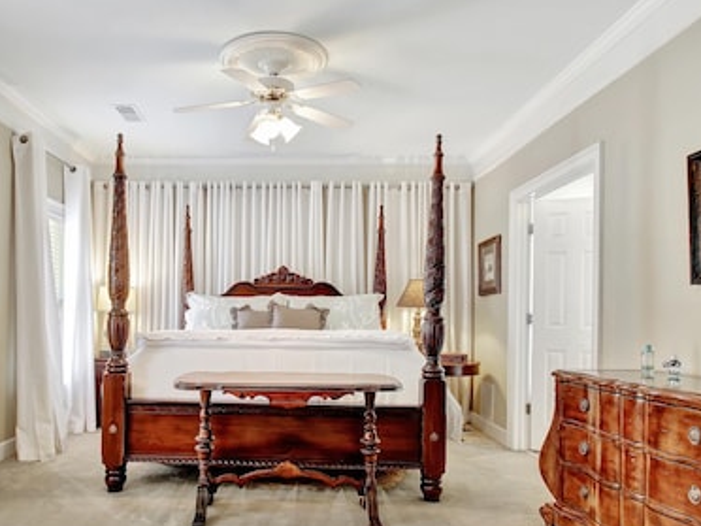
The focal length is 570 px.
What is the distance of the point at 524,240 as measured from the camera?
4954mm

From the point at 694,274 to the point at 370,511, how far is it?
187 centimetres

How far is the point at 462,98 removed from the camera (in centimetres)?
452

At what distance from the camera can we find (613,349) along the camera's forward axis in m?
3.45

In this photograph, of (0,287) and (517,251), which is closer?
(0,287)

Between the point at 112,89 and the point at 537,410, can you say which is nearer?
the point at 112,89

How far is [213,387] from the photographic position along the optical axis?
9.08 ft

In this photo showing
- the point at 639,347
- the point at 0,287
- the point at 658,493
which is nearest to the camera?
the point at 658,493

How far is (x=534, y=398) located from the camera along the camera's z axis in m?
4.85

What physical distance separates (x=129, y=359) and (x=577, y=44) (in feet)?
10.9

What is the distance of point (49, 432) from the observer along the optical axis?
157 inches

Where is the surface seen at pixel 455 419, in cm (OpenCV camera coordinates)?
(70, 109, 402)

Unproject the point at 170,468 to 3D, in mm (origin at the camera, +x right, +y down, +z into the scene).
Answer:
(-1288, 1470, 3850)

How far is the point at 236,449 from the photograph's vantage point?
339 cm

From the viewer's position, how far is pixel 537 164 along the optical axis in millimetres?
4654

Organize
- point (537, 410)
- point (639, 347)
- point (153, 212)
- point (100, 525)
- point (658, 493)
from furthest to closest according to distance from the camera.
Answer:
point (153, 212) → point (537, 410) → point (639, 347) → point (100, 525) → point (658, 493)

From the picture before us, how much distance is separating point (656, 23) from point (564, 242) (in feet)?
6.47

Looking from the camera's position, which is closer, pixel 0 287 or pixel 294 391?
pixel 294 391

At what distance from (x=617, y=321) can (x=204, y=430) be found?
7.77 ft

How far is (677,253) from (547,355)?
6.59 feet

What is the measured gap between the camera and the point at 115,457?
10.7ft

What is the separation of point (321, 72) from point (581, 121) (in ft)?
5.54

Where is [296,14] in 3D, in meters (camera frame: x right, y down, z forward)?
(-0.30, -1.30, 3.16)
